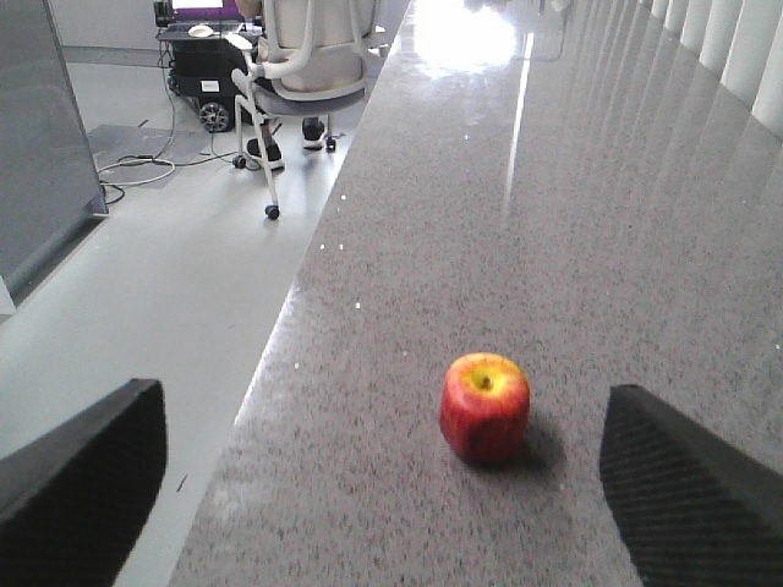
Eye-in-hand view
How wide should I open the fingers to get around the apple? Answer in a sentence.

It measures about 6.3 cm.

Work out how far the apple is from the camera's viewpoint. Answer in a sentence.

I'd estimate 41.5 cm.

